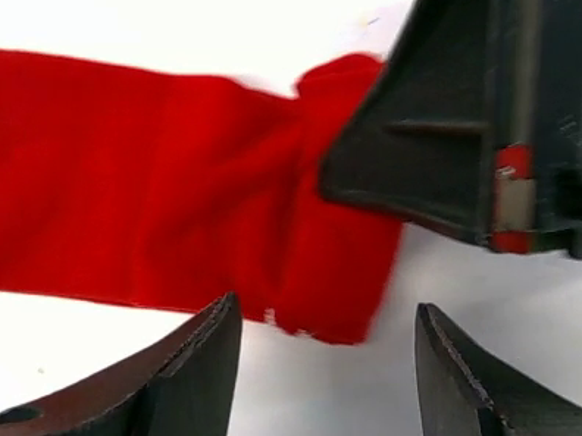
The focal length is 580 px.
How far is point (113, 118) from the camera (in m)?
0.193
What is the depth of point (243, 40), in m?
0.204
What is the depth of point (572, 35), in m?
0.089
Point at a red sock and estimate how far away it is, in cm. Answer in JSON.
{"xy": [56, 176], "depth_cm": 18.8}
